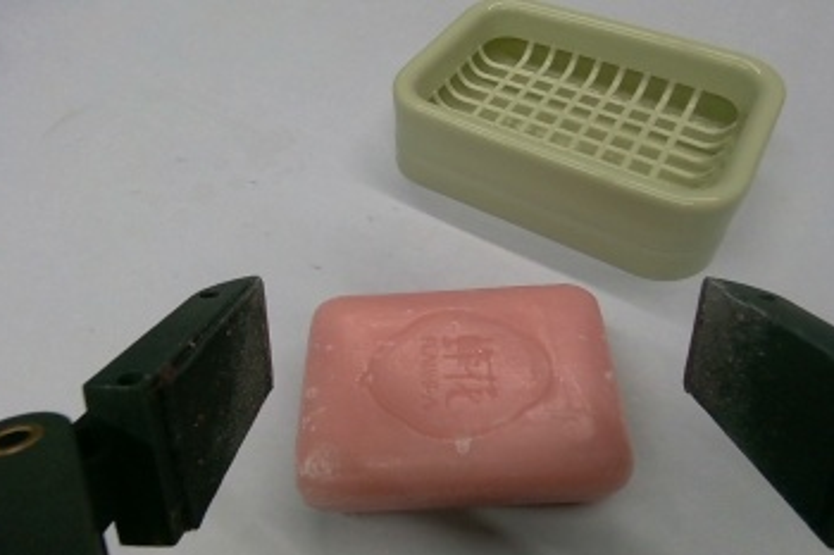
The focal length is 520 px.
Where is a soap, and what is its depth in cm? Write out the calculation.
Location: (461, 394)
Opposite edges: (300, 406), (617, 391)
Span in pixels = √((617 - 300)² + (406 - 391)²) = 317 px
True span ≈ 7.4 cm
Depth = focal length · true span / span in pixels = 520 · 7.4 / 317 = 12.1 cm
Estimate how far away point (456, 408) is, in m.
0.118
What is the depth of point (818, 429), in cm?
6.9
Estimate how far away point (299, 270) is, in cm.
17.8
